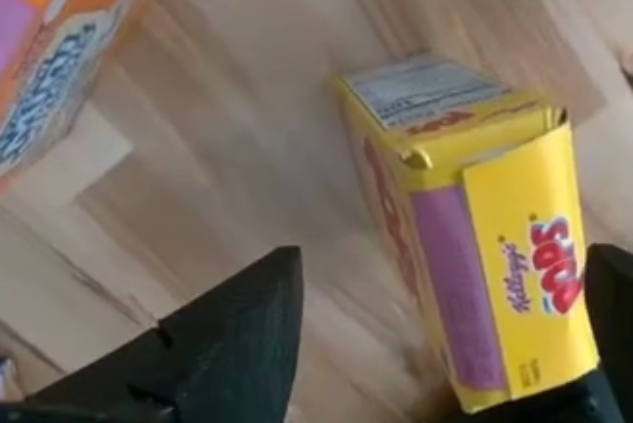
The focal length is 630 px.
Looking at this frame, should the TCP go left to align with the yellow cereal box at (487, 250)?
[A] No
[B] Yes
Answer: A
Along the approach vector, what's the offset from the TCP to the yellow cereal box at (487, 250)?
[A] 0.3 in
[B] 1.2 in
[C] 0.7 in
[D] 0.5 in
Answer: B
